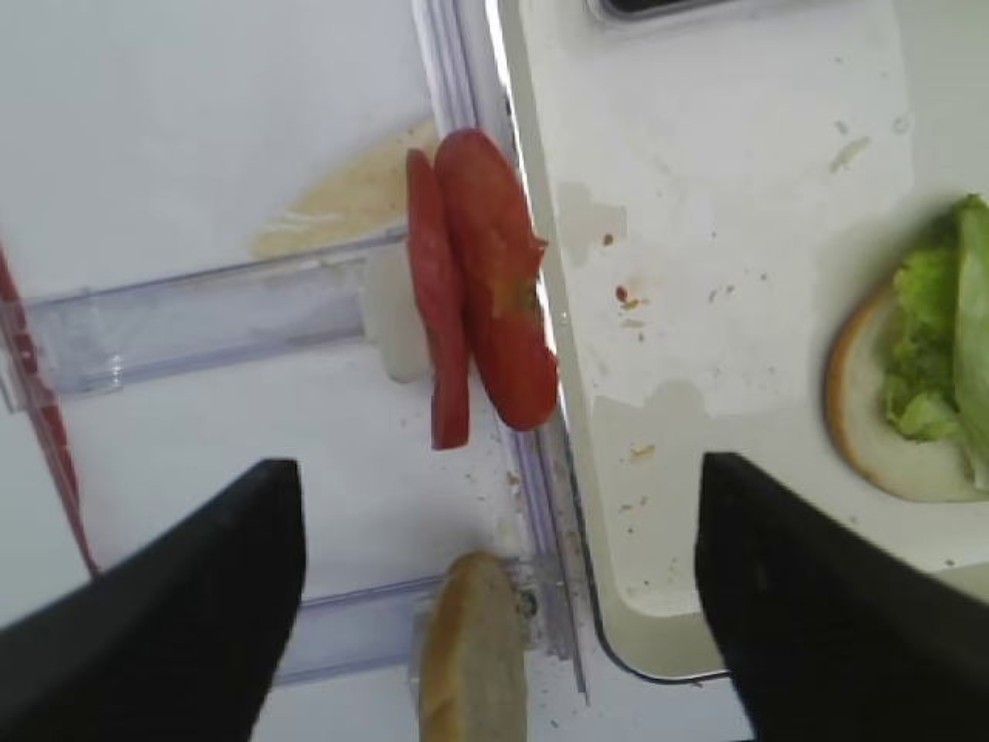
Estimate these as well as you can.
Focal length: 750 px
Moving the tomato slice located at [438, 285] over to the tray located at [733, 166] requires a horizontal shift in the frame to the right.
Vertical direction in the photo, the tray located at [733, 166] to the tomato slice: down.
